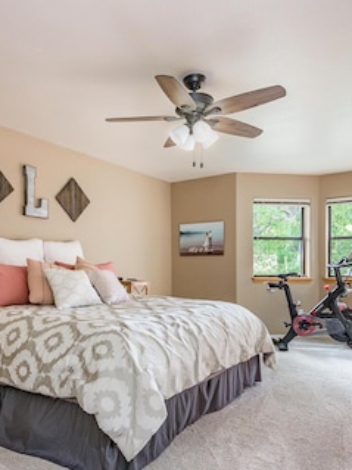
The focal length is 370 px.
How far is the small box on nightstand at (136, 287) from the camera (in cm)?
453.9
